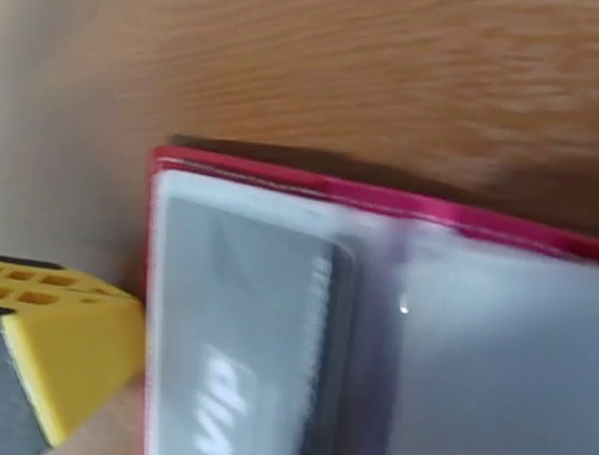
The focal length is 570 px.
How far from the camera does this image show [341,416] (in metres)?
0.10

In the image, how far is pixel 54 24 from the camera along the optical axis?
0.631 feet

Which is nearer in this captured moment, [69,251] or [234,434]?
[234,434]

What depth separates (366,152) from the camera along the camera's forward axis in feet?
0.33

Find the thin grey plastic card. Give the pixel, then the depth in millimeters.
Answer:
(234, 389), 114 millimeters

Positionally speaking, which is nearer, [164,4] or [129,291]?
[164,4]

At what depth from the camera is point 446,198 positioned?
9.0 cm

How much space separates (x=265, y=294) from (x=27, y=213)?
0.15 metres

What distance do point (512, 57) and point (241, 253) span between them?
2.46 inches

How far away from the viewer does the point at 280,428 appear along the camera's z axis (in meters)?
0.10

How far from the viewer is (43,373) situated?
0.12m

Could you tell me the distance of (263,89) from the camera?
0.384 feet

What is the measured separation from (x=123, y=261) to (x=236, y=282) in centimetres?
6.3

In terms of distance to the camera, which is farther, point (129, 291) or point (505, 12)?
point (129, 291)

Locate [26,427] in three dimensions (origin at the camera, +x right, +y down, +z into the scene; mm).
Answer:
(-65, 48, 118)

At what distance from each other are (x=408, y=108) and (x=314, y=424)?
5.8cm

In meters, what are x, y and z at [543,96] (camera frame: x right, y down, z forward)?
(0.036, -0.020, 0.077)

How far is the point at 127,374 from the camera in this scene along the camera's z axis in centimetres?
13.9
